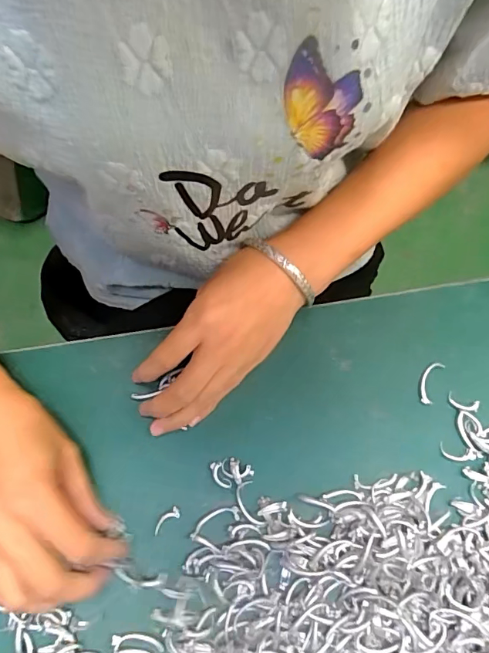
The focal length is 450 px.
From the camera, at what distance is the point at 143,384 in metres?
0.313

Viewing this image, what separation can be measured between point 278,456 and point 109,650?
0.151 m

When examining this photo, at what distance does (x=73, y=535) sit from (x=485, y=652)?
9.78 inches

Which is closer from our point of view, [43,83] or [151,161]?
[43,83]

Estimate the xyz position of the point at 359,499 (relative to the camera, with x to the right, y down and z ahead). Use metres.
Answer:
(0.075, 0.113, 0.293)

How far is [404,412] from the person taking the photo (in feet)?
1.023

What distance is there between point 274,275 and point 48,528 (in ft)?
0.633

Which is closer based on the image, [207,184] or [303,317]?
[207,184]

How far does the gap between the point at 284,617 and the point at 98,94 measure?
29.6 centimetres

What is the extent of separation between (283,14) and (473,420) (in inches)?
10.54

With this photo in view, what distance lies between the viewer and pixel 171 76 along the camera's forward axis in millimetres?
190

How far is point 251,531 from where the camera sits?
285mm

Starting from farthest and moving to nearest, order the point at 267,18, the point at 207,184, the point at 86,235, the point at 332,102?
the point at 86,235 → the point at 207,184 → the point at 332,102 → the point at 267,18

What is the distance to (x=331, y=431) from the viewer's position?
30.6cm

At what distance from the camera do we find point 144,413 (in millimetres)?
298

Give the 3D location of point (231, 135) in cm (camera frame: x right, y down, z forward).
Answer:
(-0.6, -9.0, 21.1)

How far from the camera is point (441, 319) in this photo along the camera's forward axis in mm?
329

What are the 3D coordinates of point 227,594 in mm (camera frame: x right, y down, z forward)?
(-11, 165, 276)

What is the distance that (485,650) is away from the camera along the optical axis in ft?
0.865

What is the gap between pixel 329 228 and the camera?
303 mm

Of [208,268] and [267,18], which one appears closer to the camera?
[267,18]

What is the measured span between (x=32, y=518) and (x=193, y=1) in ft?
0.824

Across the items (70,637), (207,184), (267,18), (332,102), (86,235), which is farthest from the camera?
(86,235)
